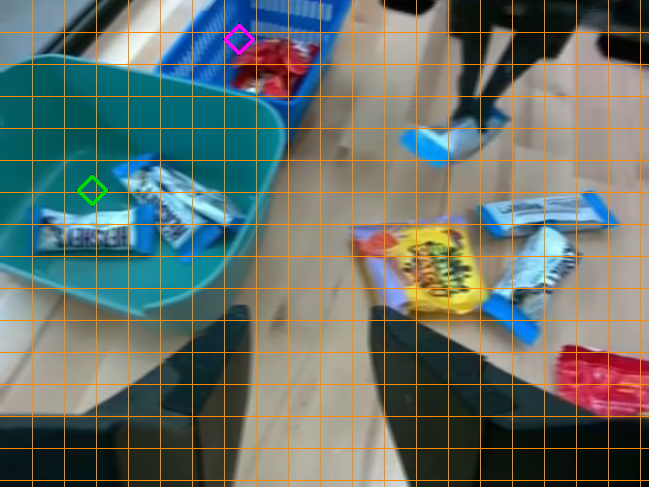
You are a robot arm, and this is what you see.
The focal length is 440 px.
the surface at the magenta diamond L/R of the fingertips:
left
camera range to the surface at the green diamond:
0.328 m
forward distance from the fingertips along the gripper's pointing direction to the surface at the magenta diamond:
0.359 m
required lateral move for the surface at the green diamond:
left
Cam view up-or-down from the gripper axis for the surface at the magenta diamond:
up
